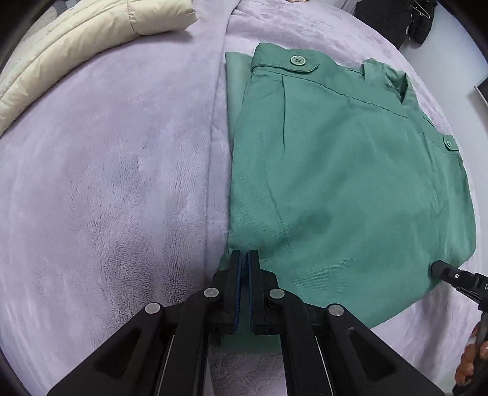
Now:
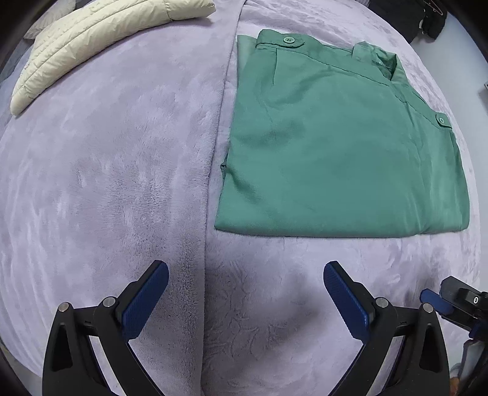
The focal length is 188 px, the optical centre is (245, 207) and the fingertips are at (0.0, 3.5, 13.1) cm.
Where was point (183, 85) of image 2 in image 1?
[149, 141]
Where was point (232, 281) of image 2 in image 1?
[245, 393]
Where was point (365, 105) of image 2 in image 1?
[394, 155]
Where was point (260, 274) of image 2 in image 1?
[275, 384]
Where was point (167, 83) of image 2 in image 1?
[127, 138]
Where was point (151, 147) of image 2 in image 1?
[113, 257]
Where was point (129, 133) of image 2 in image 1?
[79, 234]
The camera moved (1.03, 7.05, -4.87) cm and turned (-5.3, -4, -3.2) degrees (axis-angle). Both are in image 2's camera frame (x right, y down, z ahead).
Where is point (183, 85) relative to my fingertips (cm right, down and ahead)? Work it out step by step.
Match in image 1: (149, 141)
Lens distortion: too large to triangulate
Estimated depth ~ 16.4 cm
Right of the camera ~ -6.7 cm
Down from the camera ~ -13.1 cm
From the fingertips = (right, down, depth) - fingertips = (-6.7, -13.1, 16.4) - (0.0, 3.5, 13.1) = (-6.7, -16.6, 3.3) cm
Is that point where the fingertips would close? no
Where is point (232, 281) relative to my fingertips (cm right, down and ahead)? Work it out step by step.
Match in image 1: (245, 393)
Lens distortion: too large to triangulate
Estimated depth ~ 13.7 cm
Right of the camera ~ -1.0 cm
Down from the camera ~ 5.8 cm
From the fingertips = (right, down, depth) - fingertips = (-1.0, 5.8, 13.7) - (0.0, 3.5, 13.1) = (-1.0, 2.3, 0.6) cm
Is that point where the fingertips would close? no
